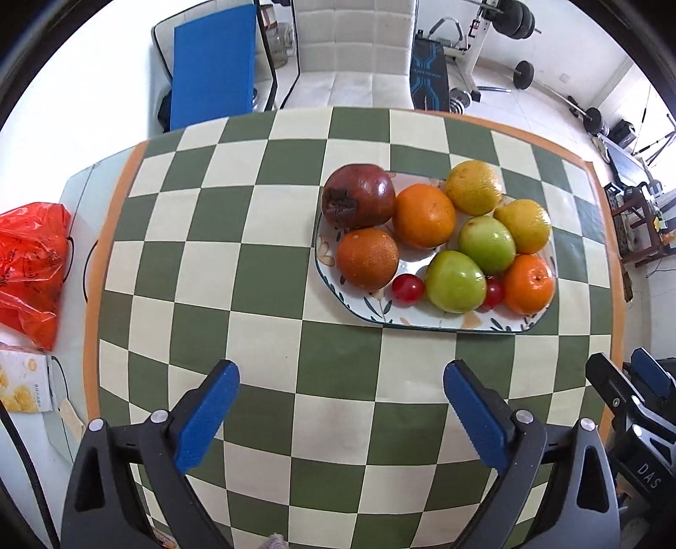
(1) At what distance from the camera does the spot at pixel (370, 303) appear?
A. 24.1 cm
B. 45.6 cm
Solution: A.
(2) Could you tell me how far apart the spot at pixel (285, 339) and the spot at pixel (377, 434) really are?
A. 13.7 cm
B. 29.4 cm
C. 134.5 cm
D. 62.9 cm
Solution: A.
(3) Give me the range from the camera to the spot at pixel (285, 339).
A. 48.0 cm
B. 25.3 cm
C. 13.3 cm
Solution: B.
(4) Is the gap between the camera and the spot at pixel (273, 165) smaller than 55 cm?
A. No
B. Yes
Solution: B.
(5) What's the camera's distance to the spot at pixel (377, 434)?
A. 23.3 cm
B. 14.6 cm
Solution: A.
